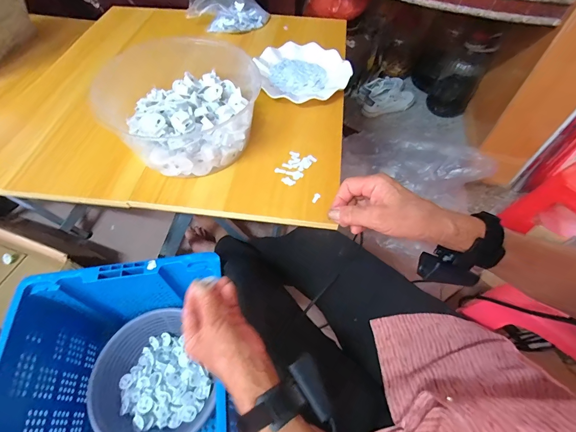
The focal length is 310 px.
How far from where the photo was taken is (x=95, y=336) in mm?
800

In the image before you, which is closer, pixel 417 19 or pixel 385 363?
pixel 385 363

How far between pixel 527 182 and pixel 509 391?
3.323ft

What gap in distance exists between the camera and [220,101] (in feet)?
1.665

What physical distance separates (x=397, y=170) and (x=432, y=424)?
791mm

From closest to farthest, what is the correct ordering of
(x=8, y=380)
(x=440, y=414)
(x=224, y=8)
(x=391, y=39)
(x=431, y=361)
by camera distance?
(x=440, y=414) < (x=431, y=361) < (x=8, y=380) < (x=224, y=8) < (x=391, y=39)

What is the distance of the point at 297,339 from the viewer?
0.485m

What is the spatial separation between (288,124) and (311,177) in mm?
130

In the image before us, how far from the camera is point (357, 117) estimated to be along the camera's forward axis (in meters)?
1.266

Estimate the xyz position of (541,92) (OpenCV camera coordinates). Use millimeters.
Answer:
(878, -430, 1063)

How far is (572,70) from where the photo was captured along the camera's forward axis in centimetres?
96.7

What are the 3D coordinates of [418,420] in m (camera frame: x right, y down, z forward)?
(0.142, 0.222, 0.332)

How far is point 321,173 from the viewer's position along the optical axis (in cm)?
47.0

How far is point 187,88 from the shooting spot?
1.638 feet

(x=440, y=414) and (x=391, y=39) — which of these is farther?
(x=391, y=39)

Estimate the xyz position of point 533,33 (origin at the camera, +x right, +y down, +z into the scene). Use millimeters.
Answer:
(822, -612, 1027)

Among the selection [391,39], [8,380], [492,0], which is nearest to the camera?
[8,380]

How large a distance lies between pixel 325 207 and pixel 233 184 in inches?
5.41

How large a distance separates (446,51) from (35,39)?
144.3cm

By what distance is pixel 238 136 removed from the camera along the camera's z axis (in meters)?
0.462

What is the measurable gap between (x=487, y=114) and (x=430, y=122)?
23.2cm

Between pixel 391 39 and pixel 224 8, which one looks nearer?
pixel 224 8

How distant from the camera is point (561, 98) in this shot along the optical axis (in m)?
1.061
